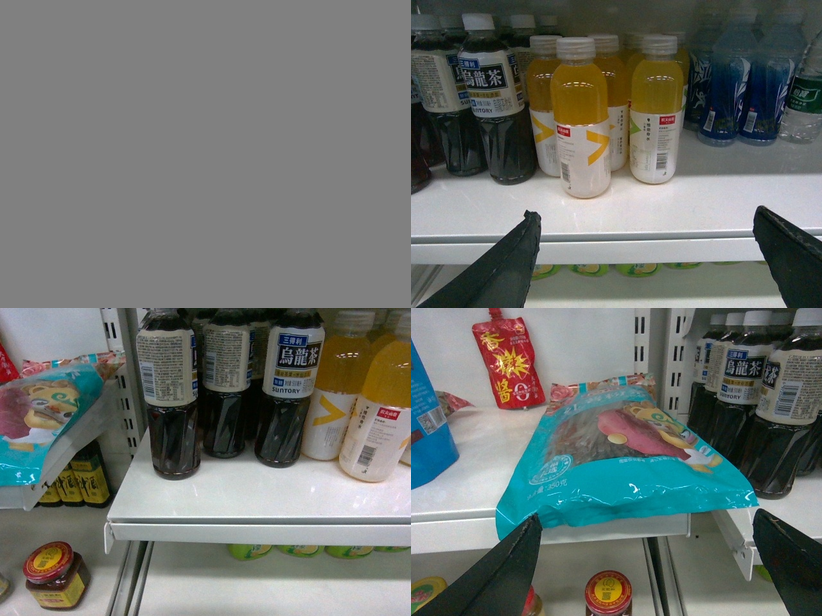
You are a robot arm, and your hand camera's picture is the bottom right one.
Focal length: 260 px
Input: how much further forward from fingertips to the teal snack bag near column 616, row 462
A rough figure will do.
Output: roughly 12 cm
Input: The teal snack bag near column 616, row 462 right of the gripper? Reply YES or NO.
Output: NO
